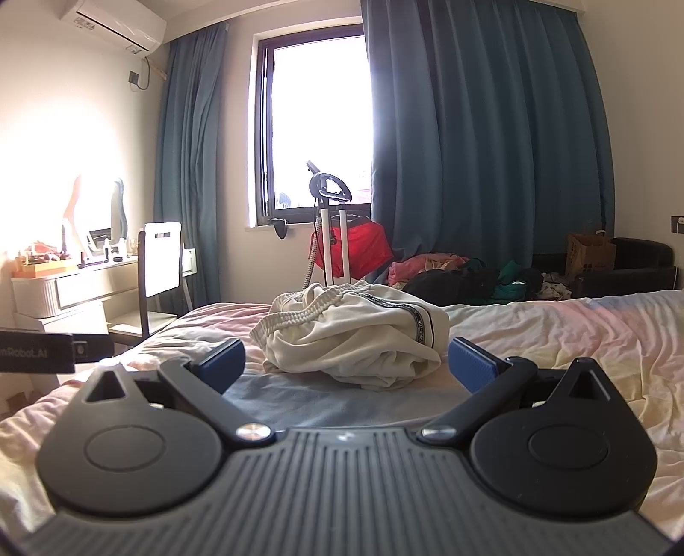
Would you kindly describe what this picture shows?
A gripper with blue-padded fingers faces a crumpled white garment on a pastel-coloured bed, in a bedroom with a bright window, blue curtains, a dressing table and a chair.
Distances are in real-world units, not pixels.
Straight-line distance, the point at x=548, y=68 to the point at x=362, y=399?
2.1 m
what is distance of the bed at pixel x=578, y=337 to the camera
It's 0.5 m away.
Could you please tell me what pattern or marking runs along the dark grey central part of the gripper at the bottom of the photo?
It has a pattern of parallel raised ridges.
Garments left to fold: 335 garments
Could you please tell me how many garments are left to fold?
There are 335 garments left to fold.
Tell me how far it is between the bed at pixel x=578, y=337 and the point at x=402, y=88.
Approximately 1.6 m.
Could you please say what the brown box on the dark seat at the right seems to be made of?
It seems to be made of cardboard.
